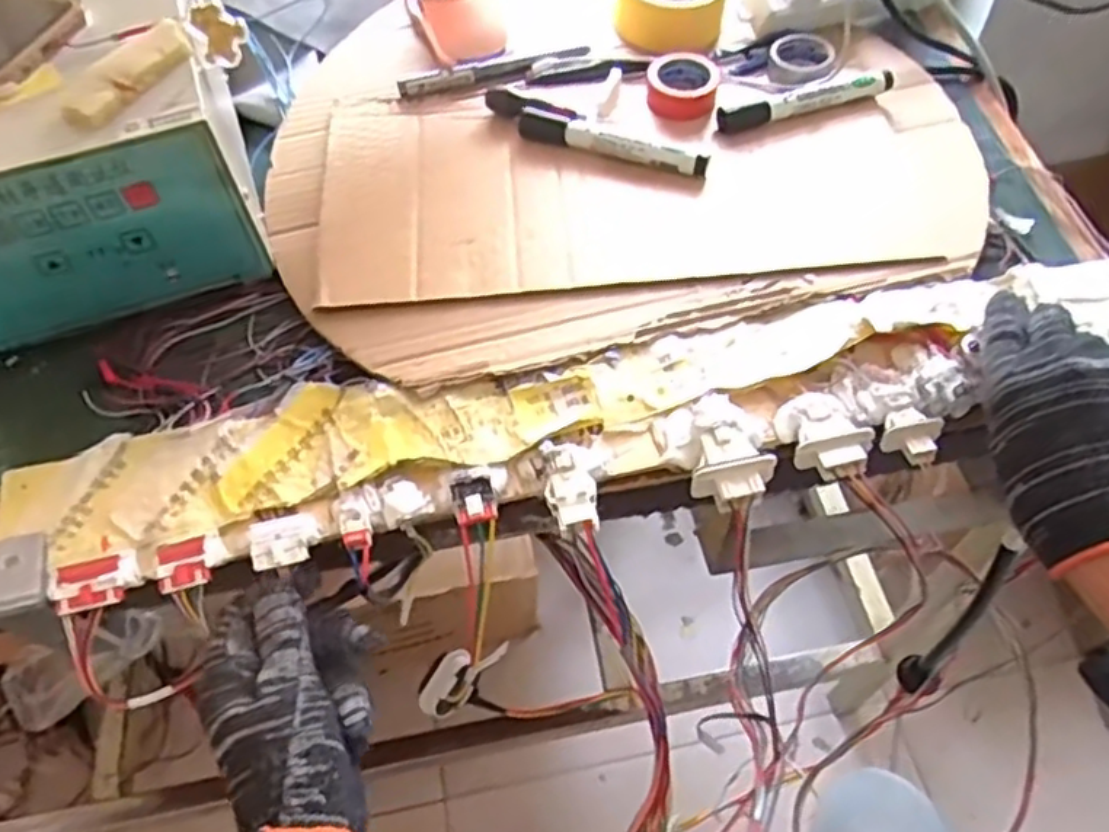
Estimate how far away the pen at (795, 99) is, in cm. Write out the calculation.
Opposite edges: (716, 125), (894, 78)
Physical size across the view ≈ 12.9 cm
Size in pixels = √((894 − 716)² + (125 − 78)²) = 184 px
Focal length ≈ 850 px
Depth = focal length × physical size ÷ size in pixels = 850 × 12.9 ÷ 184 = 59.6 cm
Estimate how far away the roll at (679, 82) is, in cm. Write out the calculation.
Opposite edges: (645, 80), (721, 80)
Physical size across the view ≈ 5.4 cm
Size in pixels = 721 − 645 = 76 px
Depth = focal length × physical size ÷ size in pixels = 850 × 5.4 ÷ 76 = 60.4 cm
